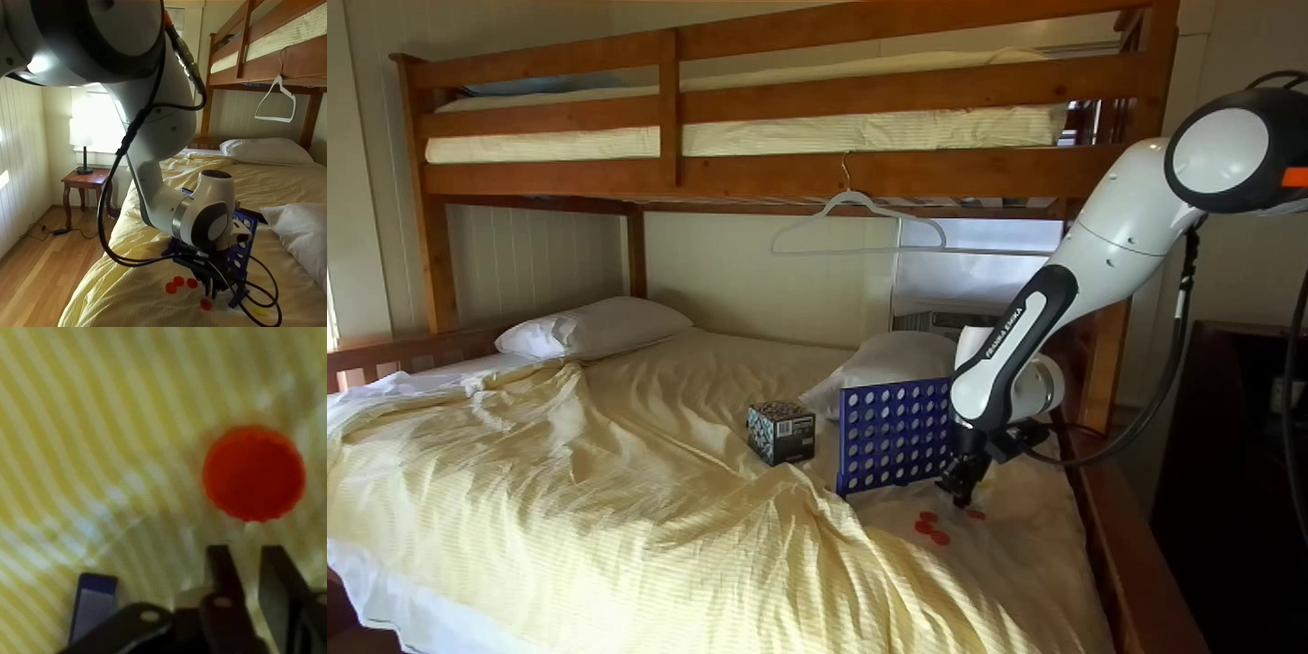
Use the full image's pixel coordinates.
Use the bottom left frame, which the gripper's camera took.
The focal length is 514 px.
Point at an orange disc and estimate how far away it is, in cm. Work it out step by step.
Position in the image: (254, 473)
Edges: (202, 474), (305, 474)
Size in the image = 305 - 202 = 103 px
True size: about 3.2 cm
Distance = focal length * true size / size in the image = 514 * 3.2 / 103 = 16.0 cm
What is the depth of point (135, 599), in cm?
19.8
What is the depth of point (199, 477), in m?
0.169
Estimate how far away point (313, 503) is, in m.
0.174
